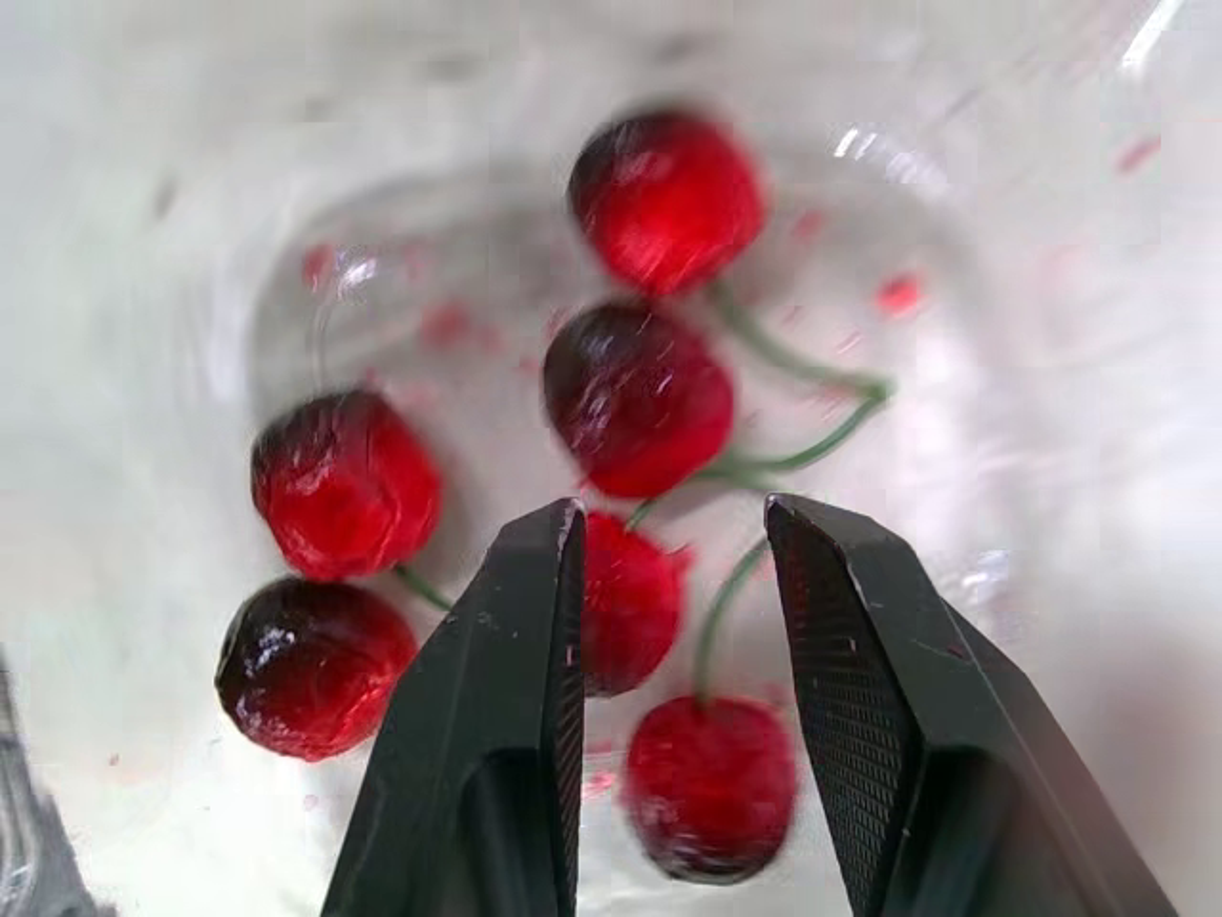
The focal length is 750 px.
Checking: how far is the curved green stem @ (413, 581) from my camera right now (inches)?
I'd say 5.4 in.
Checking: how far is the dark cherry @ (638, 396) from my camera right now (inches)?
I'd say 4.4 in.
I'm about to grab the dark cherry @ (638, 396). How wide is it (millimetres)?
Best guess: 27 mm.
